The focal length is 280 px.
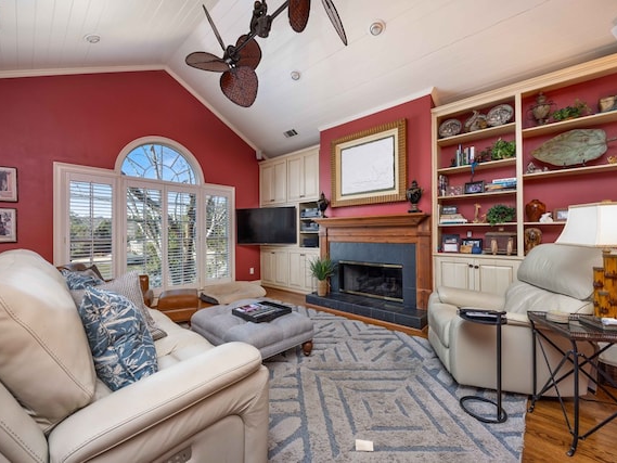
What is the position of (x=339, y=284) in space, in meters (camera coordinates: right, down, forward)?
(0.48, 0.83, 4.35)

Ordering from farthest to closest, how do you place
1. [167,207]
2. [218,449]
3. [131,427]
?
[167,207] → [218,449] → [131,427]

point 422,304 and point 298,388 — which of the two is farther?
point 422,304

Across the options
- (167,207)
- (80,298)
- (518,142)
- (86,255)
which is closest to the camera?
(80,298)

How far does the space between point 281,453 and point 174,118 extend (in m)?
4.88

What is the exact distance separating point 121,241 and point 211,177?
1850 mm

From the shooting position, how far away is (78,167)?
3.66m

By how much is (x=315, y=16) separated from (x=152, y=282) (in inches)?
169

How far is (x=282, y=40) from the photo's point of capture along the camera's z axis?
3427 millimetres

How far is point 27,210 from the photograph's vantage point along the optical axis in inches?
130

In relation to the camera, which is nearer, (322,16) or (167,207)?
(322,16)

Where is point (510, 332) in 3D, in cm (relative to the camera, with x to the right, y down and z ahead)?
(131, 65, 184)

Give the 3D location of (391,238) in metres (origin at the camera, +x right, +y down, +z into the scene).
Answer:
(1.13, 0.09, 3.82)

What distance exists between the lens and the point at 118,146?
402cm

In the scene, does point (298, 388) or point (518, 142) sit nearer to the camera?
point (298, 388)

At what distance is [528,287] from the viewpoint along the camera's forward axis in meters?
2.20

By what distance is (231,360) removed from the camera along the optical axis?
1.05 m

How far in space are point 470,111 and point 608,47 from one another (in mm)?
1183

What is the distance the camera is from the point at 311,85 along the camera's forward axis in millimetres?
3934

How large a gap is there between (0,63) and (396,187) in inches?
190

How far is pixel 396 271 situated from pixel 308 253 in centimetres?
163

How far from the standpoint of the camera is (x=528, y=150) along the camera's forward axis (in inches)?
127

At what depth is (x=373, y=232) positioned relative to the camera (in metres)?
4.00
